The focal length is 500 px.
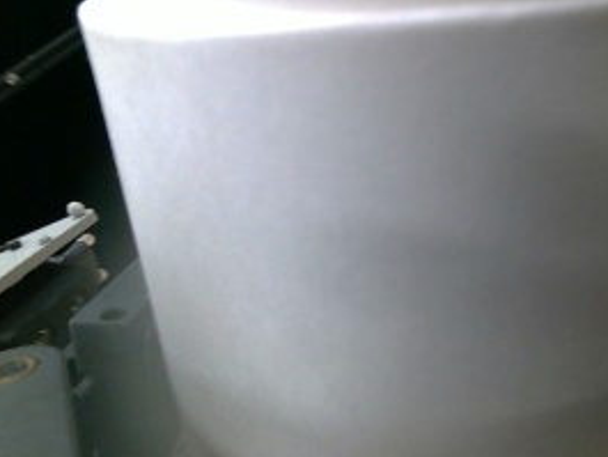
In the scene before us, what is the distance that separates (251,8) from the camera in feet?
0.14

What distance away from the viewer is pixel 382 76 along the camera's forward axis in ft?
0.13

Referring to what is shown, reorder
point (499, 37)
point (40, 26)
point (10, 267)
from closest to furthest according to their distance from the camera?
point (499, 37)
point (10, 267)
point (40, 26)

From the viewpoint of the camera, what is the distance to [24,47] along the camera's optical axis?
1.15m

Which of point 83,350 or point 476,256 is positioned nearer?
point 476,256

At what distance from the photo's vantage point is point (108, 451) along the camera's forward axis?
0.07 meters

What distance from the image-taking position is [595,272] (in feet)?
0.15

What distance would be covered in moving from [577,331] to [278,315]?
3.0 cm

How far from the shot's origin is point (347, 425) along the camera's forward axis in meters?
0.05

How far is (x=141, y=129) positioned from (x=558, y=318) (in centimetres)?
4.6

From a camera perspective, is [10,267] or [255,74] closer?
[255,74]

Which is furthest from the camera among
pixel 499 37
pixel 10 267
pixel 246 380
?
pixel 10 267

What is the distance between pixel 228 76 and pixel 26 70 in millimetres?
1295

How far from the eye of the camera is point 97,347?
0.07m

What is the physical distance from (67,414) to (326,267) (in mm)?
37

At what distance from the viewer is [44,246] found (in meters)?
0.21

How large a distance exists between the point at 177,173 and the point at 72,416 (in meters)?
0.03

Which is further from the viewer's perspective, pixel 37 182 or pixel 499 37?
pixel 37 182

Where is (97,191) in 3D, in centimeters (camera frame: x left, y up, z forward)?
(47.8, 8.7, 123.6)

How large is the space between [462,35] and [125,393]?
0.208 ft

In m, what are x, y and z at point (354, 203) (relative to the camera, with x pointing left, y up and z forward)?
(-0.005, 0.002, 0.044)

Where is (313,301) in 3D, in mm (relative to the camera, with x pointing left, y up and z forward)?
(-1, -7, 50)

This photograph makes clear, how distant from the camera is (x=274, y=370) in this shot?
0.180 feet
